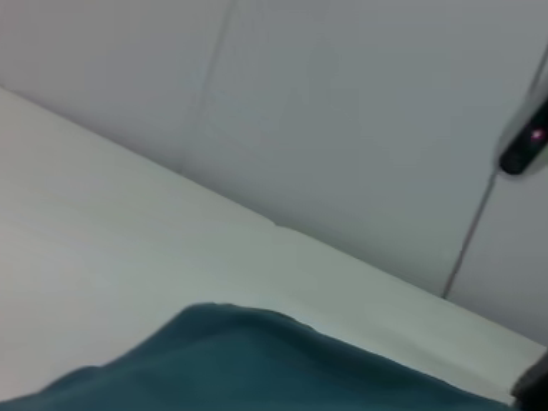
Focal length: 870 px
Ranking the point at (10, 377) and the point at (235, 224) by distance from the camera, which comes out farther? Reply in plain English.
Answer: The point at (235, 224) is deeper.
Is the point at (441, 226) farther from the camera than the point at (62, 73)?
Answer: No
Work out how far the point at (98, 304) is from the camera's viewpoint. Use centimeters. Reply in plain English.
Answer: It's 54.2 centimeters away.
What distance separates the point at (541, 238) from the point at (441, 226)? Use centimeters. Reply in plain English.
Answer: It's about 10.4 centimeters.
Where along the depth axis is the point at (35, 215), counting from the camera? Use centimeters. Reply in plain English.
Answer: Around 69.2 centimeters.
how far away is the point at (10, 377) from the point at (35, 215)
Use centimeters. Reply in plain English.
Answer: Looks like 30.2 centimeters.
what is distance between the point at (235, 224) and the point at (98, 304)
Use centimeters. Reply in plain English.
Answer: Around 38.4 centimeters, point to point.
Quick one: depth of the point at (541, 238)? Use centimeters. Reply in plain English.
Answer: It's 87.7 centimeters away.
